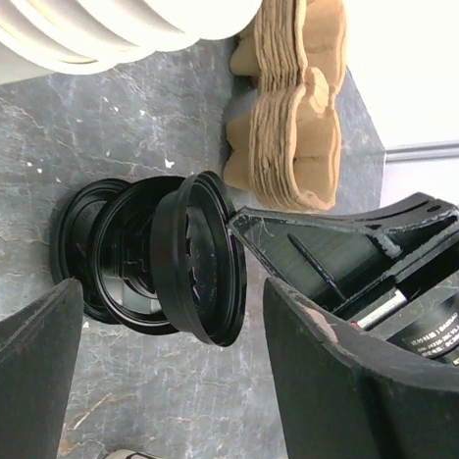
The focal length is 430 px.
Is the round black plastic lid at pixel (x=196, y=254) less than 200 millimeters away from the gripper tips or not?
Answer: Yes
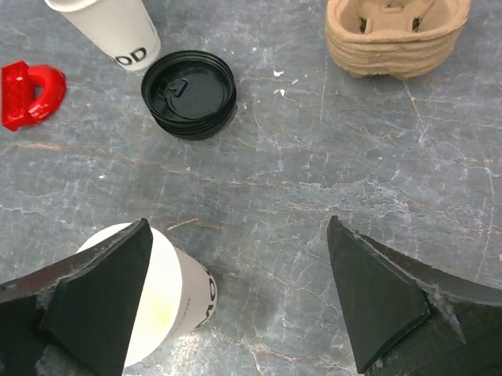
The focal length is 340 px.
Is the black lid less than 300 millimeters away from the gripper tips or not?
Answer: Yes
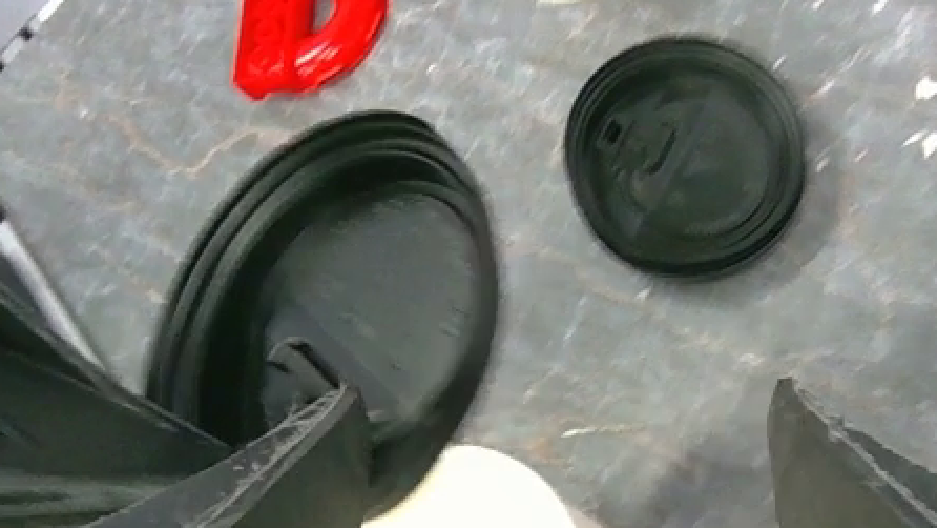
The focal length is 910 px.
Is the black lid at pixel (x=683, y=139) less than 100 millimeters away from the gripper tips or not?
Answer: No
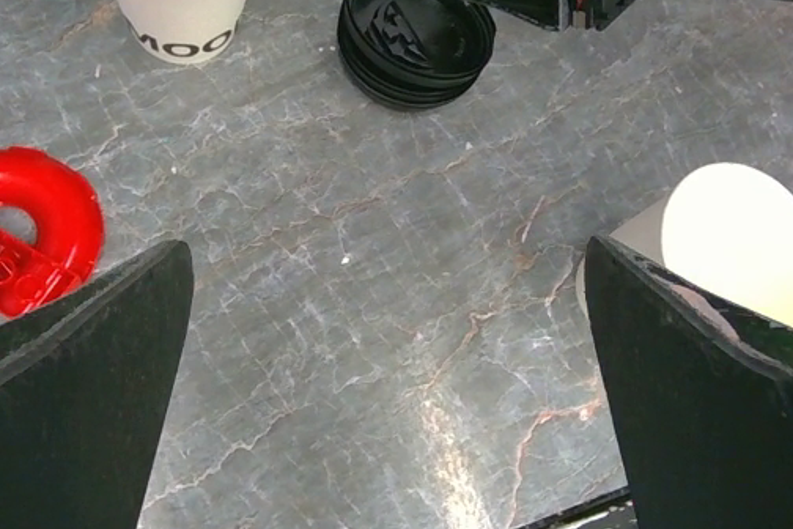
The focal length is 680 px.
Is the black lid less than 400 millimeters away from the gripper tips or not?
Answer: Yes
